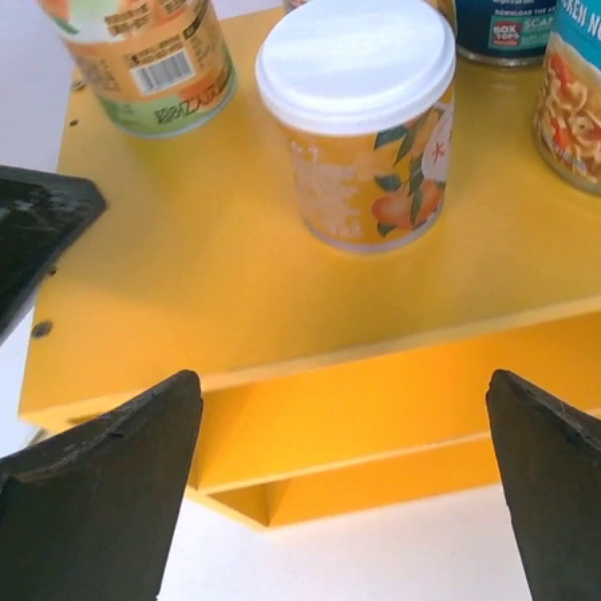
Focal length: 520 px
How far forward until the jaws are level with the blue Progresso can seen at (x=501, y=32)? 18.0 cm
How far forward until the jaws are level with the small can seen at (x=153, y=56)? 16.2 cm
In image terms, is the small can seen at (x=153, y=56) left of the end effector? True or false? true
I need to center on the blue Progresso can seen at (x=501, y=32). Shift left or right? right
